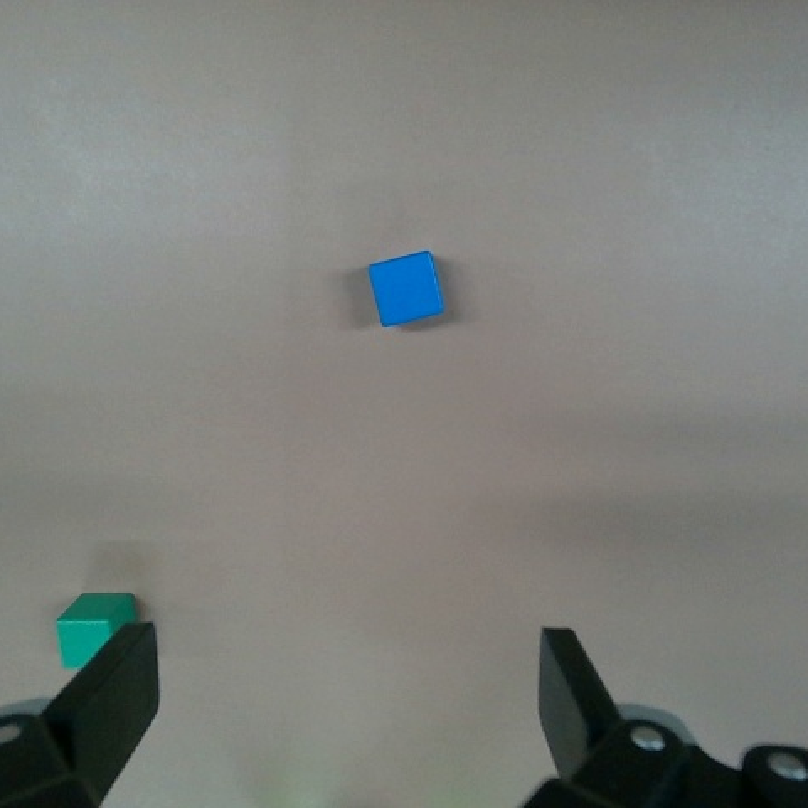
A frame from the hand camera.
The lateral and vertical move bringing the gripper in line with the blue block located at (406, 290) is 2.1 cm to the right and 10.9 cm up.
Measured along the approach axis, the fingertips are short of the blue block located at (406, 290) by 35.6 cm.
